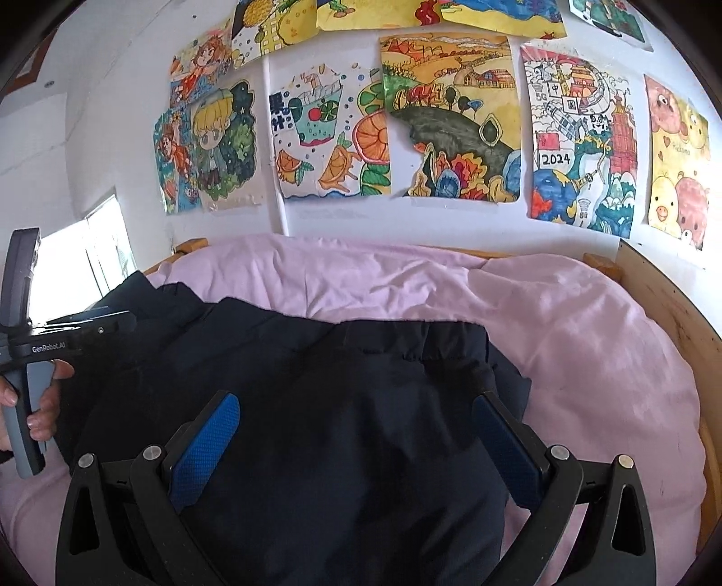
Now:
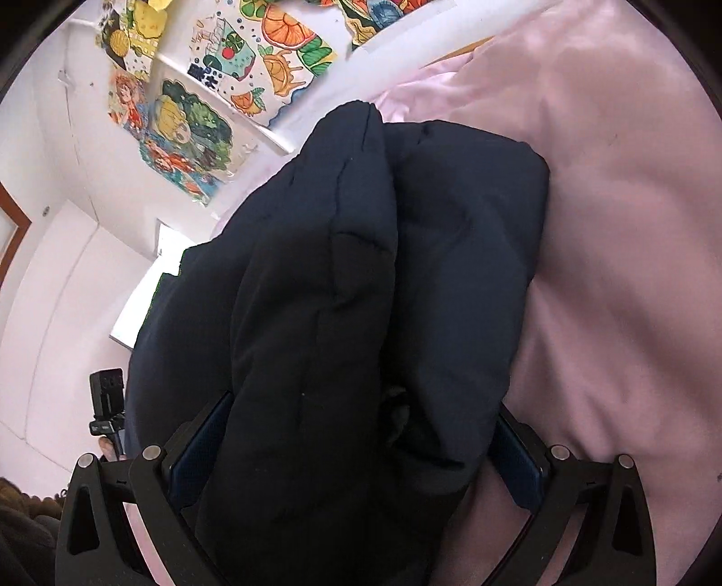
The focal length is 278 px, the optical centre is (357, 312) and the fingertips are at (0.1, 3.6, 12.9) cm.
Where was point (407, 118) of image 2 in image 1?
[433, 298]
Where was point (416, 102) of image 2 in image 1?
[445, 289]
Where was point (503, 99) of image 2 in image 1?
[512, 332]
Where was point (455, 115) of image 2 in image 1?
[477, 323]
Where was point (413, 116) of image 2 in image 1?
[440, 299]
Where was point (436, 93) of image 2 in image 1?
[464, 294]
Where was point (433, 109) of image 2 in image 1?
[458, 305]
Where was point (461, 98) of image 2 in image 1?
[481, 310]
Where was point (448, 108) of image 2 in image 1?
[470, 313]
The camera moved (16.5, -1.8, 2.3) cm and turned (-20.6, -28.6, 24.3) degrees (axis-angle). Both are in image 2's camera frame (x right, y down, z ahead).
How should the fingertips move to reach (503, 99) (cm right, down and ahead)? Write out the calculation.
In image 1: (512, 332)
Lens distortion: significant, but it mostly cancels in the depth
Corrected for the turn = (512, 332) rotated by (20.6, 28.6, -24.3) degrees = (797, 38)
Shift in x = 797 − 503 = 294 px
Pixels from centre = 797 − 357 = 440 px
Depth = (focal length × move right − pixels from centre × move ahead) / shift = (278 × 16.5 − 440 × 2.3) / 294 = (4587 − 1012) / 294 = 3575 / 294 = 12.2 cm
Right of the camera ≈ 9.5 cm
Down from the camera ≈ -14.0 cm
Offset = (right, down, depth) − fingertips = (9.5, -14.0, 12.2) − (0.1, 3.6, 12.9) = (9.4, -17.6, -0.7) cm
Between the fingers? no
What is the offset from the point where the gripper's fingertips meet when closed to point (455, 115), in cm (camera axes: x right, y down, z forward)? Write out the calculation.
In image 1: (477, 323)
Lens distortion: significant, but it mostly cancels in the depth
Corrected for the turn = (477, 323) rotated by (20.6, 28.6, -24.3) degrees = (701, 70)
Shift in x = 701 − 455 = 246 px
Pixels from centre = 701 − 357 = 344 px
Depth = (focal length × move right − pixels from centre × move ahead) / shift = (278 × 16.5 − 344 × 2.3) / 246 = (4587 − 791.2) / 246 = 3795.8 / 246 = 15.4 cm
Right of the camera ≈ 7.0 cm
Down from the camera ≈ -14.3 cm
Offset = (right, down, depth) − fingertips = (7.0, -14.3, 15.4) − (0.1, 3.6, 12.9) = (6.9, -17.9, 2.5) cm
Between the fingers? no
